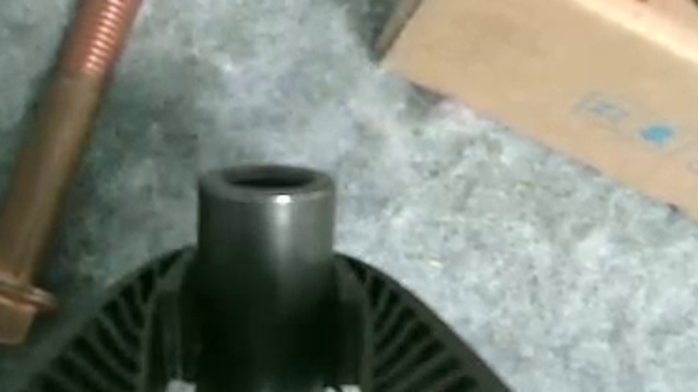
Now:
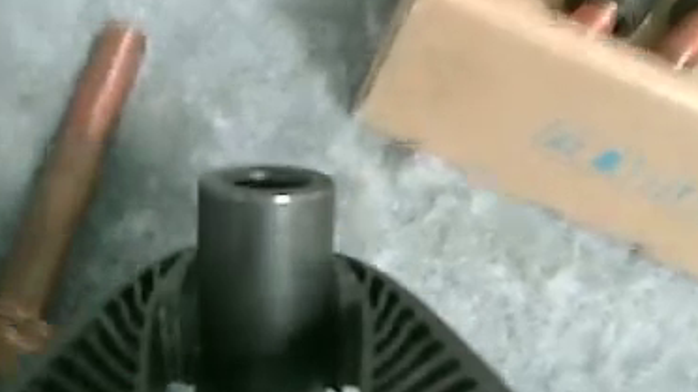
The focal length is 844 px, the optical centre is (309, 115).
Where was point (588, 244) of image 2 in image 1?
[624, 203]
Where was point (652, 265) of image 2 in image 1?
[691, 225]
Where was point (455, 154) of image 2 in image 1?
[487, 107]
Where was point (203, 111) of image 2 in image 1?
[211, 51]
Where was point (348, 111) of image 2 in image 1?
[370, 52]
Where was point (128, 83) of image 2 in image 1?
[130, 16]
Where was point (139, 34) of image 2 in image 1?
out of view
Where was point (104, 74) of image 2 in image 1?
[102, 8]
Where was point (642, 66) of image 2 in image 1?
out of view
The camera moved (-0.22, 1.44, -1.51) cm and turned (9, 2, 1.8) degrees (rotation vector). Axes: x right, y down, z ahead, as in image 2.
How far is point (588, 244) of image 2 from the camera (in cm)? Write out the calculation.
Same point in image 1: (624, 203)
Lens distortion: small
Corrected for the turn = (624, 203) rotated by (-9, -2, -1.8) degrees = (604, 329)
Parallax in y = 329 - 244 = 85 px
Pixels from centre = 329 - 115 = 214 px
Depth = (focal length * move down - pixels from centre * move ahead) / parallax = (844 * 1.44 - 214 * (-1.51)) / 85 = (1215.36 - (-323.14)) / 85 = 1538.5 / 85 = 18.1 cm
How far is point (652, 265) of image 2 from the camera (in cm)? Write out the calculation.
Same point in image 1: (691, 225)
Lens distortion: small
Corrected for the turn = (691, 225) rotated by (-9, -2, -1.8) degrees = (673, 349)
Parallax in y = 349 - 265 = 84 px
Pixels from centre = 349 - 115 = 234 px
Depth = (focal length * move down - pixels from centre * move ahead) / parallax = (844 * 1.44 - 234 * (-1.51)) / 84 = (1215.36 - (-353.34)) / 84 = 1568.7 / 84 = 18.7 cm
